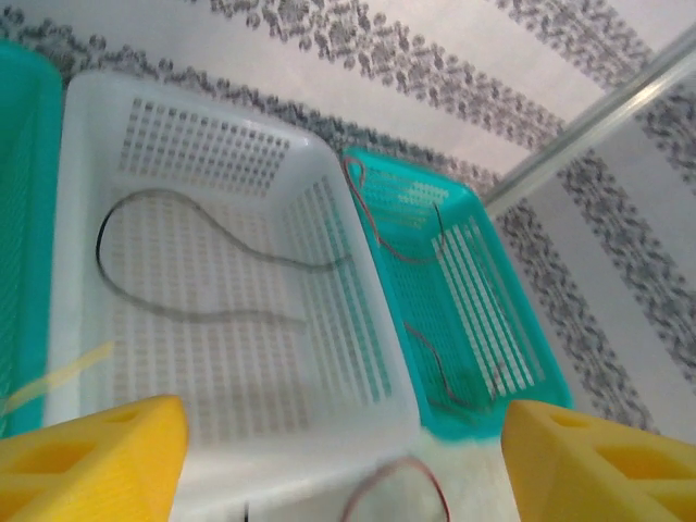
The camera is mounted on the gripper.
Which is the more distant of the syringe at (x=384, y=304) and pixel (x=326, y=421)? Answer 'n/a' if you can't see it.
n/a
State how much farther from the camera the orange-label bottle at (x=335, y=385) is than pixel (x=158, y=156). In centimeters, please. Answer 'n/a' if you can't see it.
n/a
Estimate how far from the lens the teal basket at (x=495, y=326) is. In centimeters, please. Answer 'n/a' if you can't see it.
58.6 cm
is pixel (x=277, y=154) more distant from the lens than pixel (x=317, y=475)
yep
